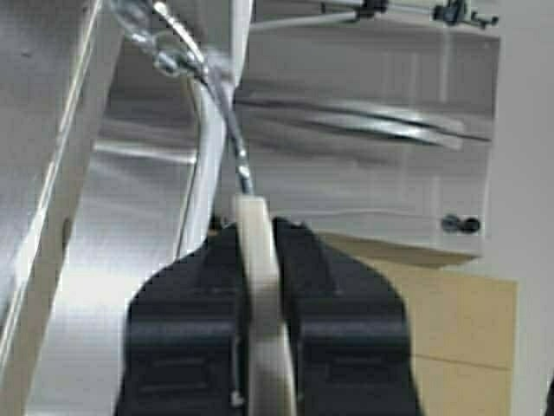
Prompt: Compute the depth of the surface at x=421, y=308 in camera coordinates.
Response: Estimated at 2.3 metres.

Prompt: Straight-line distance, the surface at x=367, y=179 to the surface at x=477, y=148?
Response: That's roughly 0.4 metres.

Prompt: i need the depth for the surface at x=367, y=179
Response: I'd estimate 1.9 metres.

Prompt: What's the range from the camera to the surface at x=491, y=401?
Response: The depth is 2.2 metres.

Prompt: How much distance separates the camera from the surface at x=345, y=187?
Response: 2.0 metres.

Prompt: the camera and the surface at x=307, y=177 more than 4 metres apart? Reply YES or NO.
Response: NO

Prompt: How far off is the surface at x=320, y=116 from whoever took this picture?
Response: That's 1.9 metres.

